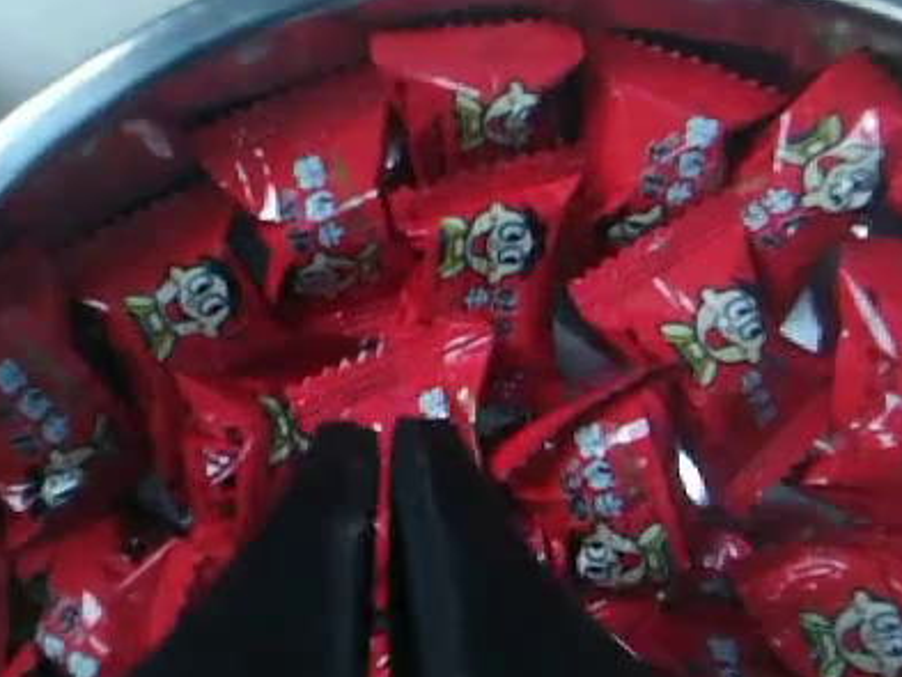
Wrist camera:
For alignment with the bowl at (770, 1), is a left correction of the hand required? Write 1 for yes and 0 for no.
0

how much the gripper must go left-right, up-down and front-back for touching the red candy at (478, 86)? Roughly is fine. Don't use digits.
Right by one inch / up by one inch / forward by two inches.

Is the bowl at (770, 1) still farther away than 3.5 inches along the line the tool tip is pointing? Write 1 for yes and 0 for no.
0

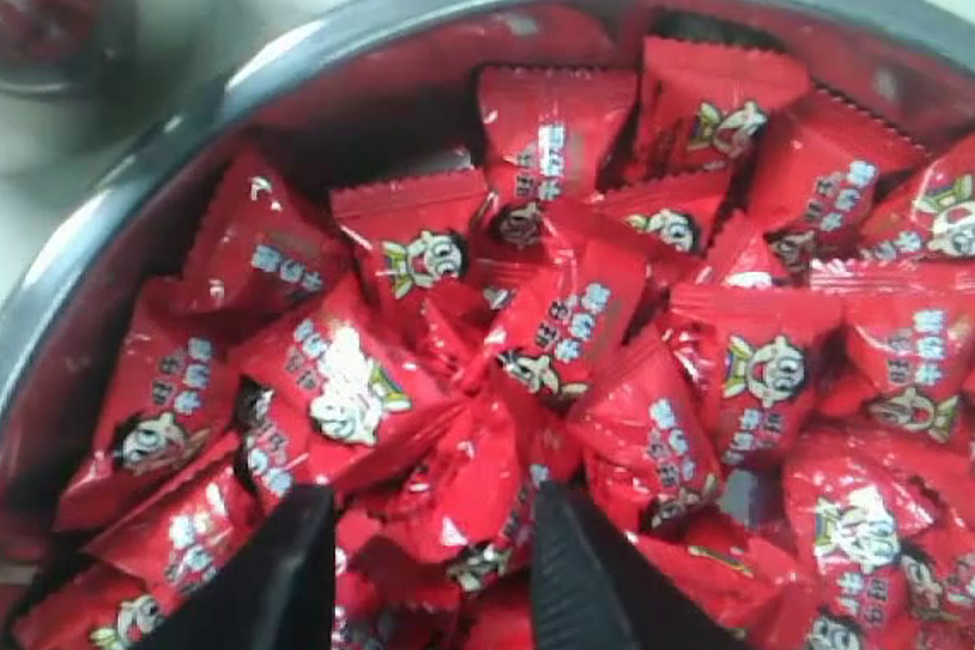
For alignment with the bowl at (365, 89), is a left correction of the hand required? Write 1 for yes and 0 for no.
1

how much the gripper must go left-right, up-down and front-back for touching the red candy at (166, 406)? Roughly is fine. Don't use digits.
Left by two inches / up by zero inches / forward by one inch.

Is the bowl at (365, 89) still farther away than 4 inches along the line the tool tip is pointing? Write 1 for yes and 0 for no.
0

